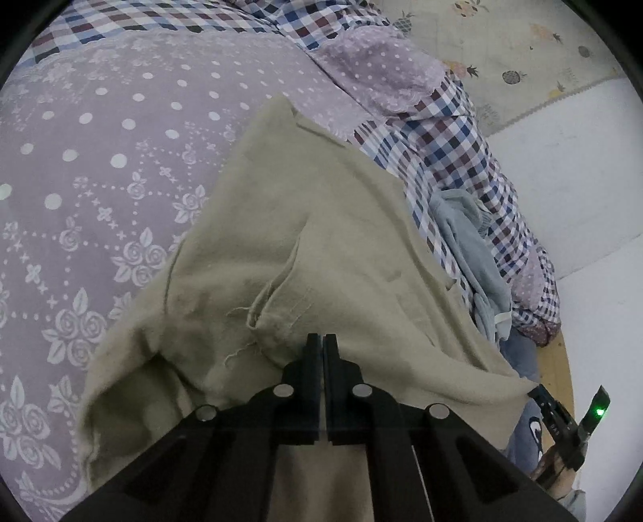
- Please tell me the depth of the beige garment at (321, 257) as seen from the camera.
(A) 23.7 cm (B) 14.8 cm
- (B) 14.8 cm
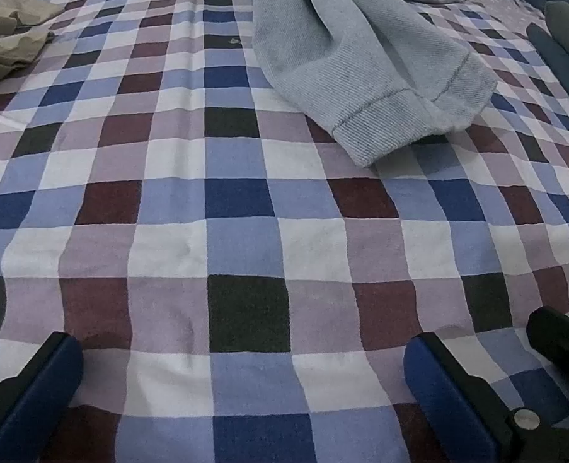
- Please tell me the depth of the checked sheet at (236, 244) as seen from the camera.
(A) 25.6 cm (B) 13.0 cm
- (B) 13.0 cm
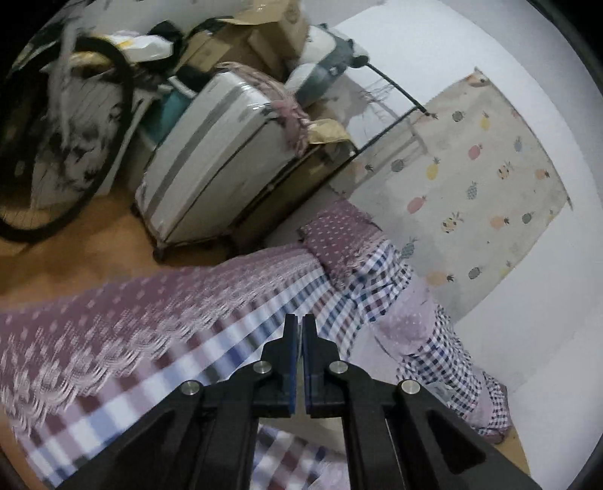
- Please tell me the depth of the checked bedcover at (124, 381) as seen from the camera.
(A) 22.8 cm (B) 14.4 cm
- (B) 14.4 cm
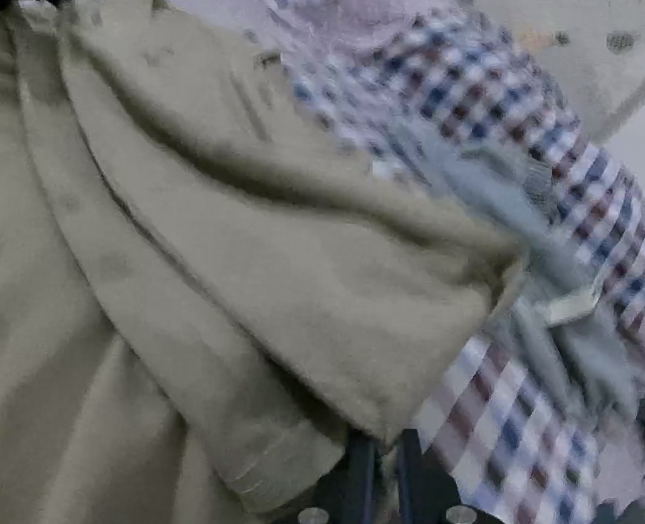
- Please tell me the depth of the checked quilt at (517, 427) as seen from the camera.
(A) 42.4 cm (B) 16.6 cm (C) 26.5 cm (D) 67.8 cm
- (C) 26.5 cm
